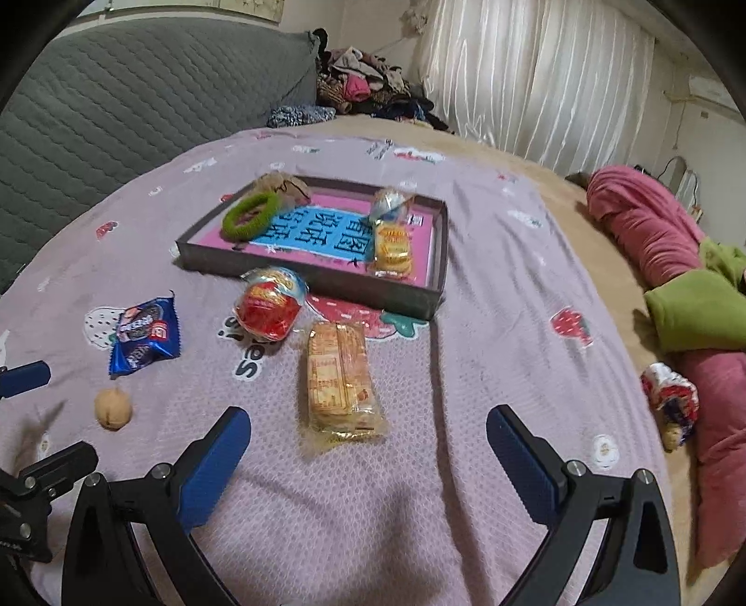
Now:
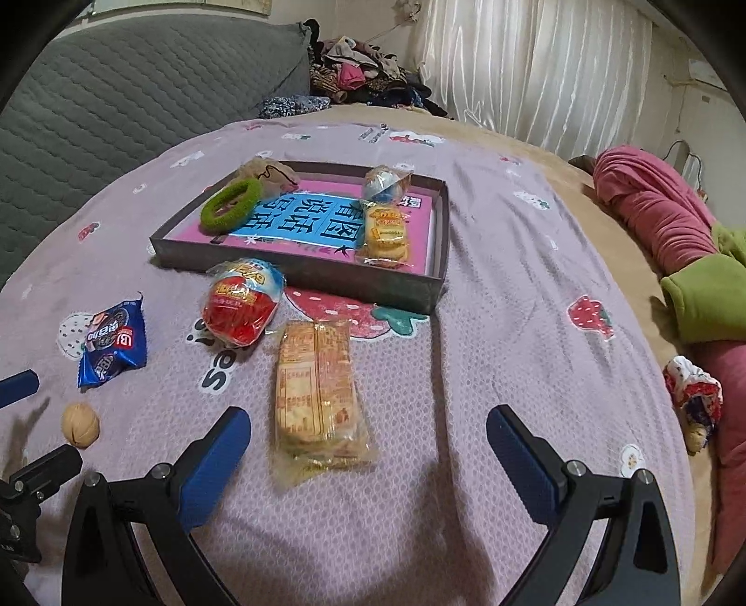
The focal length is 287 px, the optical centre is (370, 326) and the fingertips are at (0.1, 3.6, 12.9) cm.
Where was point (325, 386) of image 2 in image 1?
[348, 372]
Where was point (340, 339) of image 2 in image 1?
[358, 336]
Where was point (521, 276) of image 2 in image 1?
[510, 289]
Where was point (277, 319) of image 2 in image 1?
[299, 320]
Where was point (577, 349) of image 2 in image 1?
[556, 353]
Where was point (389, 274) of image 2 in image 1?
[395, 286]
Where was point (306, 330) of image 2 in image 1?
[330, 329]
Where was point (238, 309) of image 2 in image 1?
[271, 309]
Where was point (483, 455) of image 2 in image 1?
[473, 434]
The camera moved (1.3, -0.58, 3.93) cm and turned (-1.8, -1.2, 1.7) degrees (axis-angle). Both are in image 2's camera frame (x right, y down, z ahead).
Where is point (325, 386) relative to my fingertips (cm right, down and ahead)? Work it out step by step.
Same point in image 1: (348, 372)
Lens distortion: small
With the camera's turn undone = (348, 372) rotated by (1.8, 1.2, -1.7) degrees = (355, 363)
Shift in x = 355 - 325 = 30 px
Pixels from centre = 355 - 370 = -15 px
Depth = (focal length * move right - pixels from centre * move ahead) / shift = (287 * 1.3 - (-15) * 3.93) / 30 = (373.1 - (-58.95)) / 30 = 432.05 / 30 = 14.4 cm
Right of the camera = (x - centre x) * depth / focal length = (325 - 370) * 14.4 / 287 = -2.3 cm
Down from the camera = (y - centre y) * depth / focal length = (386 - 326) * 14.4 / 287 = 3.0 cm
Offset = (right, down, depth) - fingertips = (-2.3, 3.0, 14.4) - (0.1, 3.6, 12.9) = (-2.4, -0.6, 1.5) cm
Between the fingers? no
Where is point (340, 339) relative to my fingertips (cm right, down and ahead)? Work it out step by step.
Same point in image 1: (358, 336)
Lens distortion: small
With the camera's turn undone = (358, 336) rotated by (1.8, 1.2, -1.7) degrees = (364, 327)
Shift in x = 364 - 340 = 24 px
Pixels from centre = 364 - 370 = -6 px
Depth = (focal length * move right - pixels from centre * move ahead) / shift = (287 * 1.3 - (-6) * 3.93) / 24 = (373.1 - (-23.58)) / 24 = 396.68 / 24 = 16.5 cm
Right of the camera = (x - centre x) * depth / focal length = (340 - 370) * 16.5 / 287 = -1.7 cm
Down from the camera = (y - centre y) * depth / focal length = (339 - 326) * 16.5 / 287 = 0.7 cm
Offset = (right, down, depth) - fingertips = (-1.7, 0.7, 16.5) - (0.1, 3.6, 12.9) = (-1.8, -2.9, 3.6) cm
Between the fingers? no
